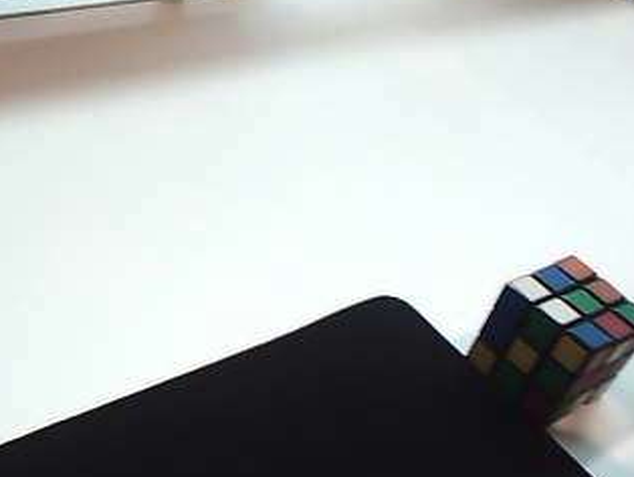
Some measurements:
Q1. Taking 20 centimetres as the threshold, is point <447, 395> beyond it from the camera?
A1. Yes.

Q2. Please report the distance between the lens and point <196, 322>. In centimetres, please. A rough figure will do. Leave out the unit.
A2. 48

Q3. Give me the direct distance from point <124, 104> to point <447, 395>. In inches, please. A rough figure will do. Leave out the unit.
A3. 12

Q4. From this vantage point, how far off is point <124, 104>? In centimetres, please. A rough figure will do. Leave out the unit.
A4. 62

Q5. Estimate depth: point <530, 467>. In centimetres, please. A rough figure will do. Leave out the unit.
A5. 46

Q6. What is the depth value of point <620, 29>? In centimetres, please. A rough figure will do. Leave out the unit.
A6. 94

